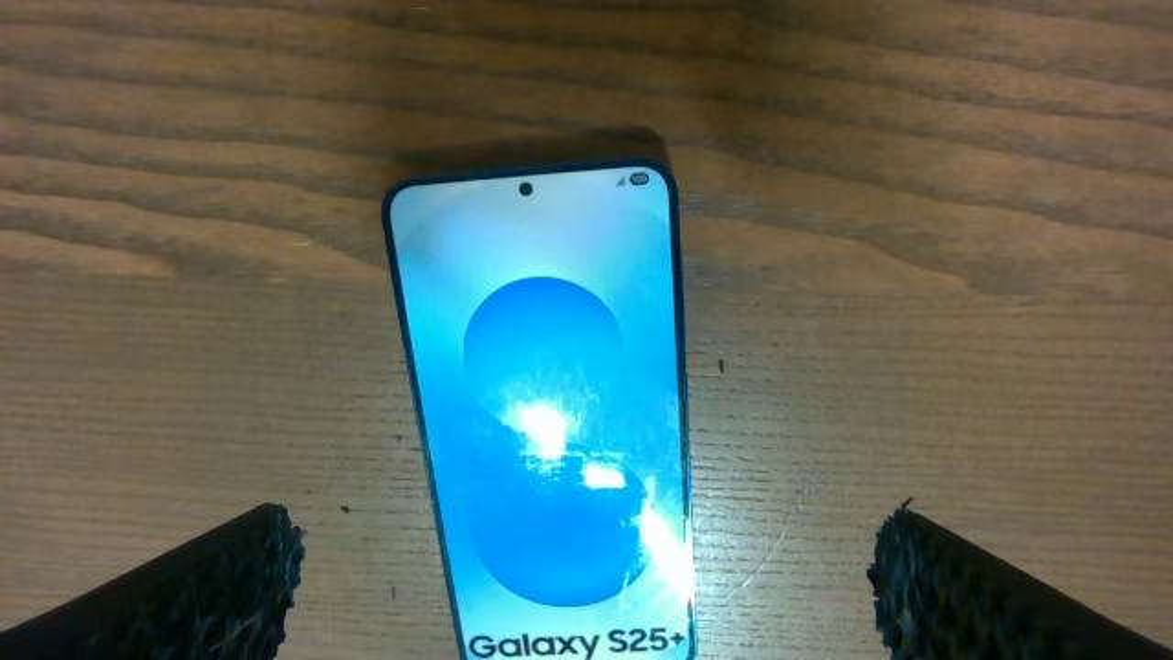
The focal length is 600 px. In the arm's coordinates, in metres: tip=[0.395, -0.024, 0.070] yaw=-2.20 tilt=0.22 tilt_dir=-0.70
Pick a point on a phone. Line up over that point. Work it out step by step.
Phone: at (541, 413)
Going straight down, the gripper lands at: (583, 391)
Offset right in the picture ≈ -0.012 m
Offset up in the picture ≈ -0.007 m
Picture right, in the arm's axes = (cos(yaw), sin(yaw)) = (cos(-2.20), sin(-2.20)) = (-0.589, -0.808)
Picture up, in the arm's axes = (-sin(yaw), cos(yaw)) = (0.808, -0.589)
Move = offset right × picture right + offset up × picture up = -0.012 × (-0.589, -0.808) + (-0.007) × (0.808, -0.589) = (0.001, 0.014) m
Target = tip + move = (0.395, -0.024) + (0.001, 0.014) = (0.396, -0.010) m
Distance to move = √(0.001² + 0.014²) = 0.014 m
Lined up to begin with (within 0.02 m)? 0.014 < 0.02, so yes
